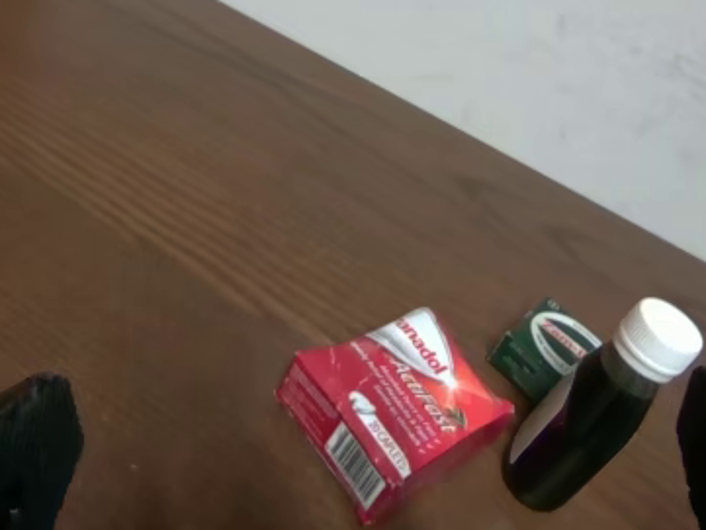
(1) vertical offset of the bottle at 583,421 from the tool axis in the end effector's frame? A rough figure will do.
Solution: 0.14 metres down
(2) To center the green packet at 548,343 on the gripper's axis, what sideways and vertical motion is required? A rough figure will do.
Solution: 0.11 metres to the right, 0.17 metres down
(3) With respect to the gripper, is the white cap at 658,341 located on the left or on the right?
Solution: right
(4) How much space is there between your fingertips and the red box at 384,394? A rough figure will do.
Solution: 0.19 metres
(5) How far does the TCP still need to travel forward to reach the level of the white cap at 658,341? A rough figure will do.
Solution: 0.13 metres
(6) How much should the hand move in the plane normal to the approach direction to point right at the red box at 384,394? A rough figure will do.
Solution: 0.01 metres to the right, 0.13 metres down
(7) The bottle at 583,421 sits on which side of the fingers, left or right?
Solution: right
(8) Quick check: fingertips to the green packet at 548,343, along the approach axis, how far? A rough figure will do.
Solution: 0.21 metres
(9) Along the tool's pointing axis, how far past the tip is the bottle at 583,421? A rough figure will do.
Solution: 0.13 metres
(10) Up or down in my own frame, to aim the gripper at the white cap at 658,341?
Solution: down
